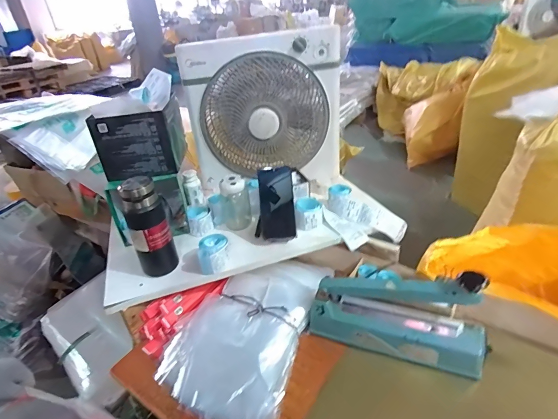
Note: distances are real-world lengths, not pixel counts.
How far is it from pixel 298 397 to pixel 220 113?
27.00 inches

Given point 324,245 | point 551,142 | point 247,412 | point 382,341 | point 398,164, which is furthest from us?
point 398,164

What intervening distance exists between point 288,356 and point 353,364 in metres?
0.12

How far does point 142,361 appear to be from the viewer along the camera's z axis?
0.69m

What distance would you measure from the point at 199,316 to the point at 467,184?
161.9 centimetres

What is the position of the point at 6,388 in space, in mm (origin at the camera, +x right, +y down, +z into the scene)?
(-426, 279, 518)

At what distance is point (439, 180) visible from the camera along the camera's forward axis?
7.679 feet

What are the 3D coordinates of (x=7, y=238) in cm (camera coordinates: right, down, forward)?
(-106.9, 11.4, 130.0)

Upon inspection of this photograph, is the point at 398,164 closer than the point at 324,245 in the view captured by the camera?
No

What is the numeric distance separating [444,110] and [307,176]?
161.4 centimetres

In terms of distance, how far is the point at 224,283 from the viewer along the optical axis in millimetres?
796

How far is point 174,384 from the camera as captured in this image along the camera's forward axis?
2.113ft

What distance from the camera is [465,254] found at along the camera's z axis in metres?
0.88

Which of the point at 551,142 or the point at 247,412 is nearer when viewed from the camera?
the point at 247,412

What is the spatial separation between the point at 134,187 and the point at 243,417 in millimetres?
455

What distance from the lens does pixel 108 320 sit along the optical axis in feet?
3.53

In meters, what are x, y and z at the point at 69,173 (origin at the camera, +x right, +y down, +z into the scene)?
(-0.818, -0.142, 1.299)

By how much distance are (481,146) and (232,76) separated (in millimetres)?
1373

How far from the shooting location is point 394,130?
279.2 cm

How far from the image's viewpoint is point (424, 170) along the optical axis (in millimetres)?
2370

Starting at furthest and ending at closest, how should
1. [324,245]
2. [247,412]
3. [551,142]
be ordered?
[551,142] → [324,245] → [247,412]

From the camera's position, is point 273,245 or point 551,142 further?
point 551,142

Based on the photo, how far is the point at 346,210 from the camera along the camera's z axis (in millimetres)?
873
